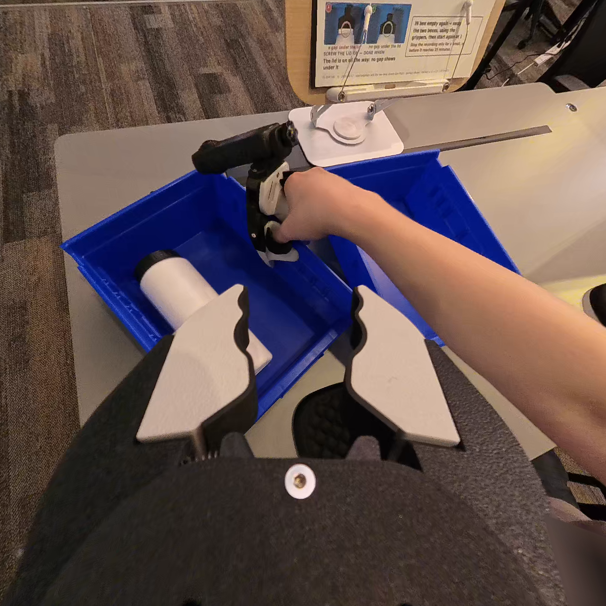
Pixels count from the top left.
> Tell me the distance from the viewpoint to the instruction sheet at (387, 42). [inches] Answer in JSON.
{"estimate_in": 14.2}
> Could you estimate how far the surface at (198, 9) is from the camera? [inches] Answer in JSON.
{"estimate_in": 72.8}
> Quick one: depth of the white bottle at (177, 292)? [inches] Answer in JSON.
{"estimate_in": 12.8}
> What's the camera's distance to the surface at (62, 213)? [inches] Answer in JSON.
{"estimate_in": 15.9}
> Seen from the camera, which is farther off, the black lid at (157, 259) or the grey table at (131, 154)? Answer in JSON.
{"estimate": "grey table"}
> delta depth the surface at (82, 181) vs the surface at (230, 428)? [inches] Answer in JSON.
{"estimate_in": 14.2}
